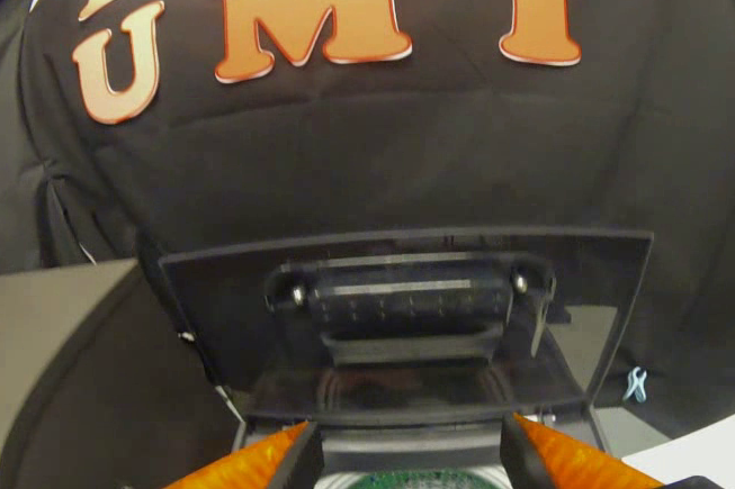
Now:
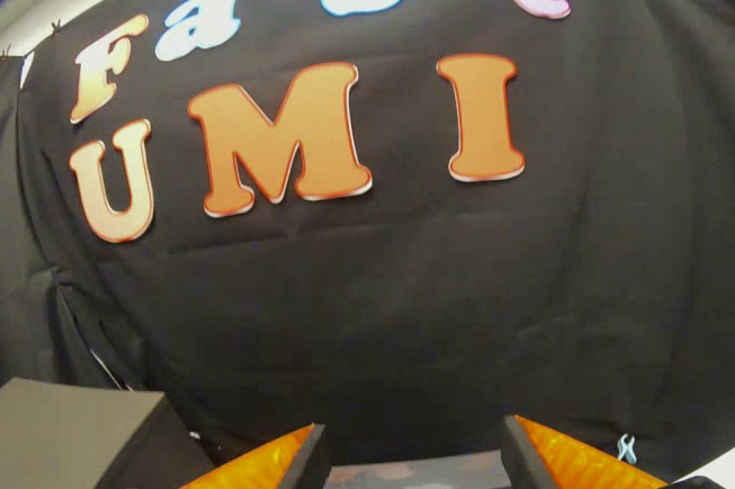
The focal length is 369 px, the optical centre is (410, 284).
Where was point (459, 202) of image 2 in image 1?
[507, 82]
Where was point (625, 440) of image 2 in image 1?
[637, 373]
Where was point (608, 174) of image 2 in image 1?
[664, 86]
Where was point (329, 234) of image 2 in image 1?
[358, 100]
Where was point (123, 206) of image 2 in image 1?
[125, 85]
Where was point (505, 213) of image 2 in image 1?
[556, 101]
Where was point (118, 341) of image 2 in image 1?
[111, 233]
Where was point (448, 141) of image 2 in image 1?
[500, 21]
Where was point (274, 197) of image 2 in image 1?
[297, 60]
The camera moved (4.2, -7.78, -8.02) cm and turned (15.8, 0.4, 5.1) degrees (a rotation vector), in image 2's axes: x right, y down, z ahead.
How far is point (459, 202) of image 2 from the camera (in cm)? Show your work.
Match in image 1: (507, 82)
Lens distortion: too large to triangulate
Depth by eye: about 76.1 cm
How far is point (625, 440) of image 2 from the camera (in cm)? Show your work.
Match in image 1: (637, 373)
Lens distortion: too large to triangulate
Depth by eye: about 102.7 cm
